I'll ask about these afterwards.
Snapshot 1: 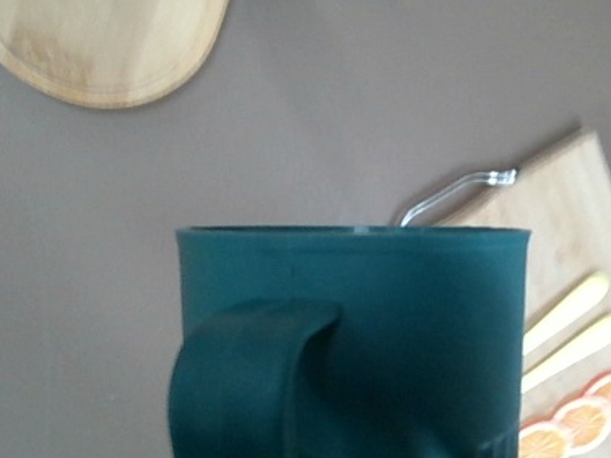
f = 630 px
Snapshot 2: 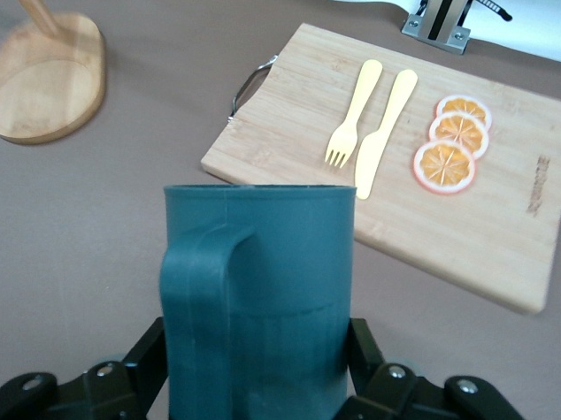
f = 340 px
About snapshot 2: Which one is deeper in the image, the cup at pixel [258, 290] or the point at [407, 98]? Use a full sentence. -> Of the point at [407, 98] and the cup at pixel [258, 290], the one with the larger depth is the point at [407, 98].
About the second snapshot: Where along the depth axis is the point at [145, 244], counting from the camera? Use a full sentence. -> The camera's distance to the point at [145, 244] comes out to 32.5 cm.
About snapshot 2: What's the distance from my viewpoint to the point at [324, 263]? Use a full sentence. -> Relative to the camera, the point at [324, 263] sits at a depth of 11.8 cm.
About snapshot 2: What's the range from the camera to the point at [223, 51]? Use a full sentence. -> The camera sees the point at [223, 51] at a depth of 44.0 cm.
